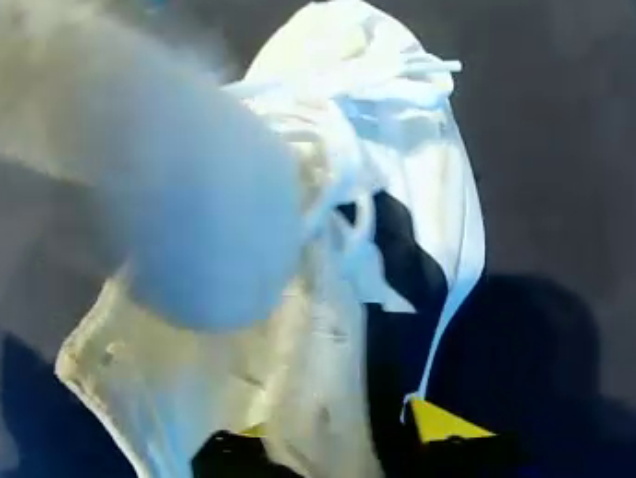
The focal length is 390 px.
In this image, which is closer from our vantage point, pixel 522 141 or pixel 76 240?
pixel 522 141

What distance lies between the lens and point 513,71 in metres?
0.177

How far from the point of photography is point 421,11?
0.207 metres

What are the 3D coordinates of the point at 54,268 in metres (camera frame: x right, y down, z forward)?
(-0.224, 0.021, 0.272)

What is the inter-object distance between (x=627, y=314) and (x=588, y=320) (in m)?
0.021

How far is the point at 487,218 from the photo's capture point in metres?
0.165

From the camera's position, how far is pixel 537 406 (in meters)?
0.136

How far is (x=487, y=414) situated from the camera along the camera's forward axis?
0.144 m

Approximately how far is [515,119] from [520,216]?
53mm

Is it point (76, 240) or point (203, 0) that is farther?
point (203, 0)

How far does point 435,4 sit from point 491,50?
0.172 feet

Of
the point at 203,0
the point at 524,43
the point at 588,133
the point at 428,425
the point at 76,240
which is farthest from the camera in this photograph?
the point at 203,0

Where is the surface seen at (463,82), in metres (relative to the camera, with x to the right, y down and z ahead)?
(0.075, -0.085, 0.185)

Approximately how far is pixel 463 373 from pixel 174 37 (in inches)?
12.97

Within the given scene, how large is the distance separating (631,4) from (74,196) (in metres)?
0.443

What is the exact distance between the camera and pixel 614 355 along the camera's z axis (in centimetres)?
12.8

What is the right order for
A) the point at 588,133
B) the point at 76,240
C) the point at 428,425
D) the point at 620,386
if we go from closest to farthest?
the point at 428,425
the point at 620,386
the point at 588,133
the point at 76,240

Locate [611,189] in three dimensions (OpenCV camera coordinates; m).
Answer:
(0.138, -0.026, 0.145)

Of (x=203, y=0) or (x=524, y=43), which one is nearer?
(x=524, y=43)

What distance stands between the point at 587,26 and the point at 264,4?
0.226 metres

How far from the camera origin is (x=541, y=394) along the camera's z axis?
0.450 feet

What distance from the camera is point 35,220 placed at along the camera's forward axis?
0.994 ft

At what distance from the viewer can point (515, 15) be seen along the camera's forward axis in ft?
0.605
